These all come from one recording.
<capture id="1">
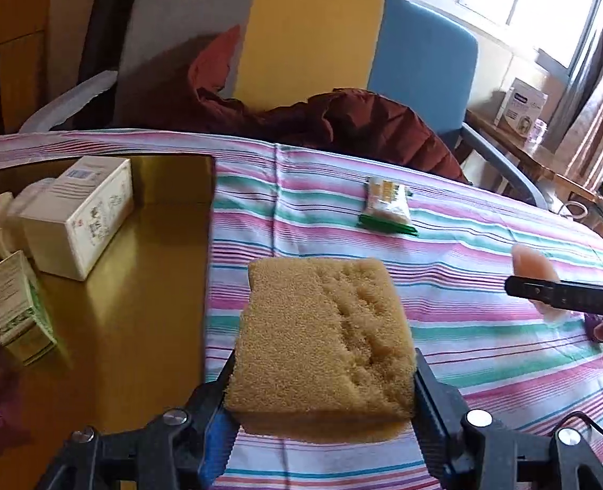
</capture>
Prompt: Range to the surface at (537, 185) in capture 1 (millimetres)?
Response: 1013

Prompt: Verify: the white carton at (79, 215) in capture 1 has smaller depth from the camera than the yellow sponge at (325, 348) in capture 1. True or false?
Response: false

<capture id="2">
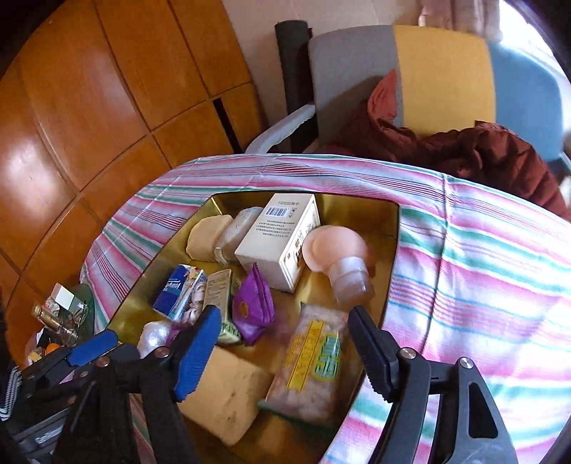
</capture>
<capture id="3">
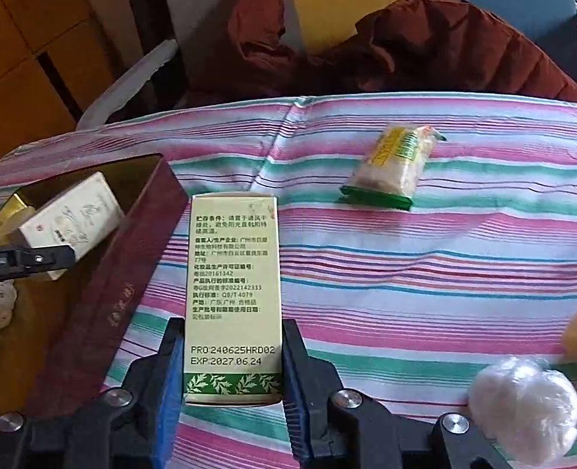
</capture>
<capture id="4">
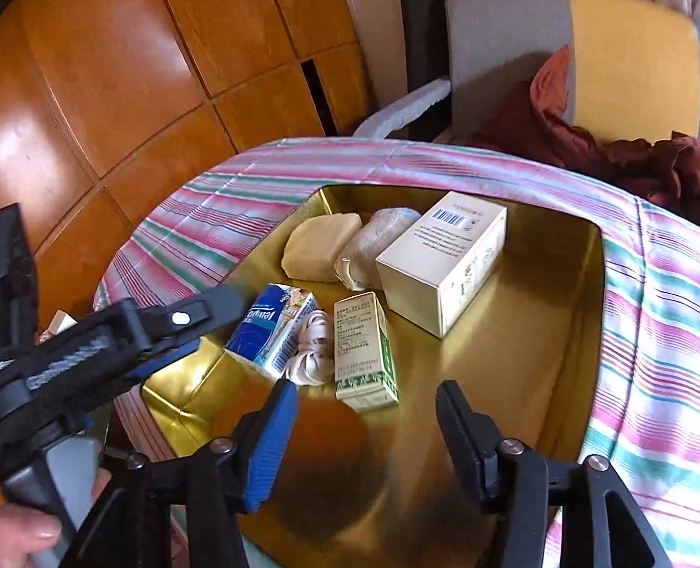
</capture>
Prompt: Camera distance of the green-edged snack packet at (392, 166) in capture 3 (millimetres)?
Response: 268

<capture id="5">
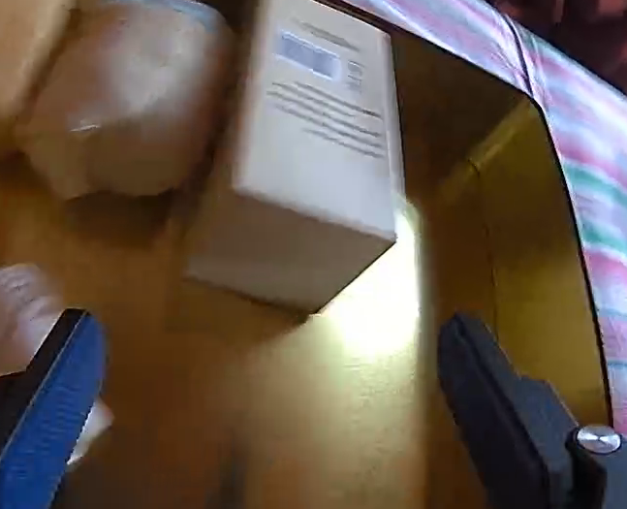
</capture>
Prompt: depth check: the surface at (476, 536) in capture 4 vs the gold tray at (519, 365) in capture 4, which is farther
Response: gold tray at (519, 365) in capture 4

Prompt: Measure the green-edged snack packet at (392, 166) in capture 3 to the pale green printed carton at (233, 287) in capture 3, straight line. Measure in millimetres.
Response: 198

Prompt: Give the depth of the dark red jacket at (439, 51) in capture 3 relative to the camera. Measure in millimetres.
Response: 467

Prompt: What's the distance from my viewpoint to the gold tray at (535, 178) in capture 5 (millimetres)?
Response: 243

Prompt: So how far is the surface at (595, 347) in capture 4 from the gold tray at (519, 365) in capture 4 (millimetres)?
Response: 61

